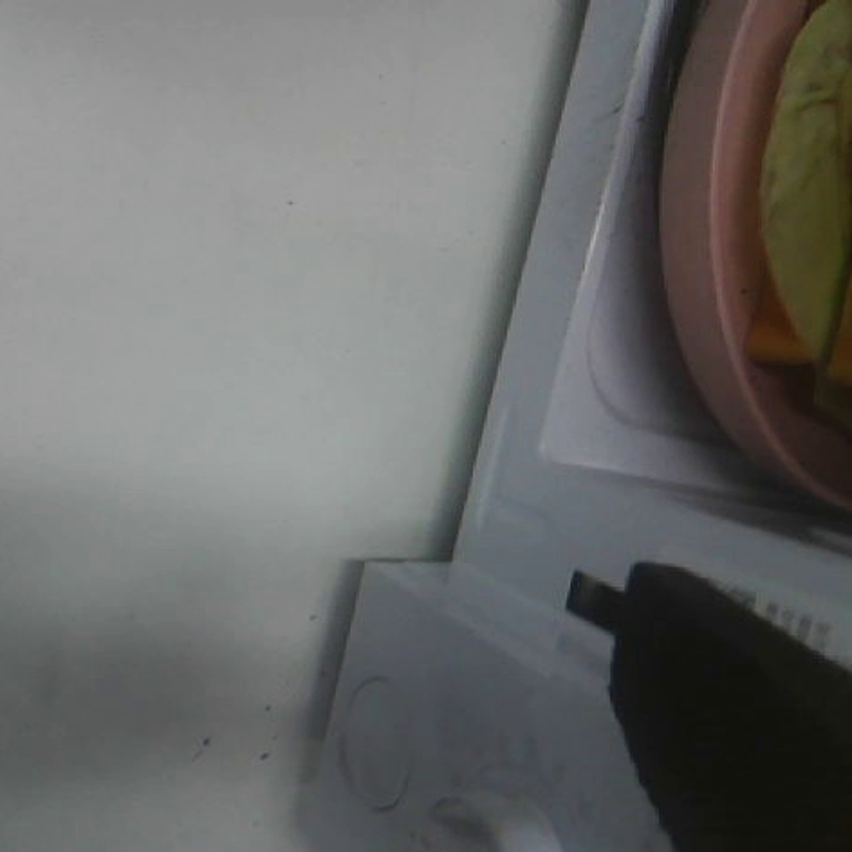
Check the distance from my fingertips to the pink plate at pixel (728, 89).
A. 0.193m
B. 0.097m
C. 0.272m
D. 0.137m
Answer: A.
